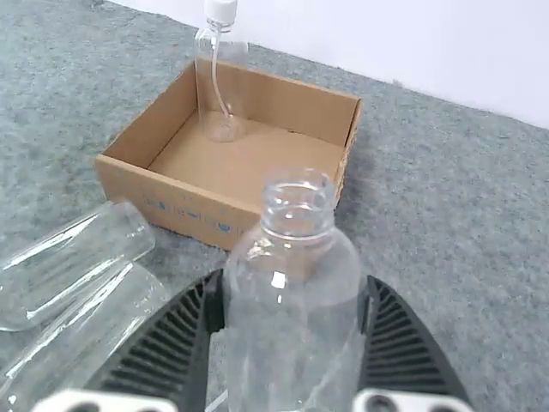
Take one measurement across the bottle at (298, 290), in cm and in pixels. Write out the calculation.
Real size ≈ 4.5 cm
Opposite edges: (224, 290), (365, 290)
Size in the image = 365 - 224 = 141 px
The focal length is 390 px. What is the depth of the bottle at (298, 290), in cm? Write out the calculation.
Distance = focal length · real size / size in the image = 390 · 4.5 / 141 = 12.4 cm
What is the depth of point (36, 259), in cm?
25.8
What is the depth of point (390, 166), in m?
0.34
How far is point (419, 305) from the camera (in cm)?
26.2
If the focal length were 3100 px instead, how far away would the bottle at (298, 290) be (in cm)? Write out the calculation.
Distance = focal length · real size / size in the image = 3100 · 4.5 / 141 = 98.9 cm
